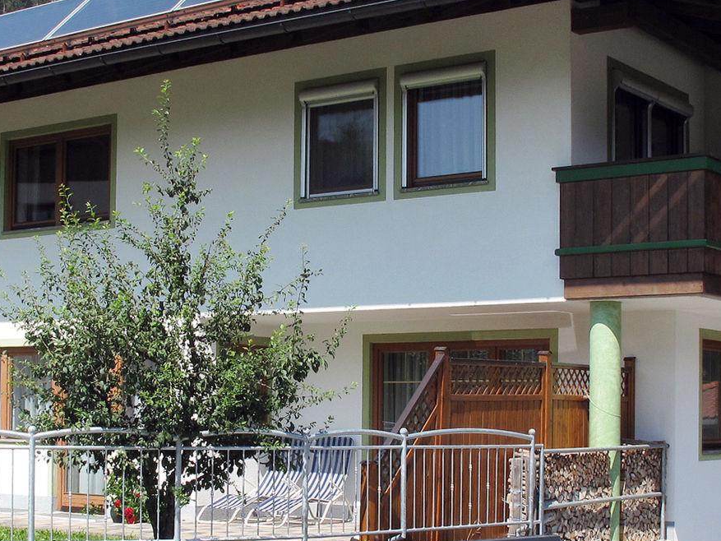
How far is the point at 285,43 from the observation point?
1433 centimetres

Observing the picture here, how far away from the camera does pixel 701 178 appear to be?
39.2 feet

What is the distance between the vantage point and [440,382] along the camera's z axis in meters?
12.2

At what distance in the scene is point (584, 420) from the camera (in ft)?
42.5

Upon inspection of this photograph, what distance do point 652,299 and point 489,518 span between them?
255cm

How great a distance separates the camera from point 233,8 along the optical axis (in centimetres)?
1514

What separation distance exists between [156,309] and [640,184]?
4694 mm

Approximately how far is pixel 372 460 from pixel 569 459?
2100mm

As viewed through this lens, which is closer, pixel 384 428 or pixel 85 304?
pixel 85 304

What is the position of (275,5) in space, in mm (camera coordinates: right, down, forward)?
(-906, -2817, 13655)

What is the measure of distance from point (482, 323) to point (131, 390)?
4.96 m

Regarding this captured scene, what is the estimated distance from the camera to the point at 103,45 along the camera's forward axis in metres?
14.7

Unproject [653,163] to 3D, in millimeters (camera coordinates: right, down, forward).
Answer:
(2706, -990, 12063)

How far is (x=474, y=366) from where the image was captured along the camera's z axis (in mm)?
12522

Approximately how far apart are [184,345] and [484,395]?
10.9ft

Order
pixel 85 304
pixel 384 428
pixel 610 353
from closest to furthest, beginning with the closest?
pixel 85 304, pixel 610 353, pixel 384 428

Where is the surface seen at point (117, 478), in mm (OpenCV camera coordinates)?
(-1989, 1703, 10329)

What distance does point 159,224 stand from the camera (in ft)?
36.2

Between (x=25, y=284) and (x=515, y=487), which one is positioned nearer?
(x=515, y=487)

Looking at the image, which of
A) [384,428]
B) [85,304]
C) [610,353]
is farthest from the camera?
[384,428]

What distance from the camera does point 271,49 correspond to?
1449 centimetres

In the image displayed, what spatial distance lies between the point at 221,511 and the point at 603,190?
473 cm

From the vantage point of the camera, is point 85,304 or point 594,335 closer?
point 85,304
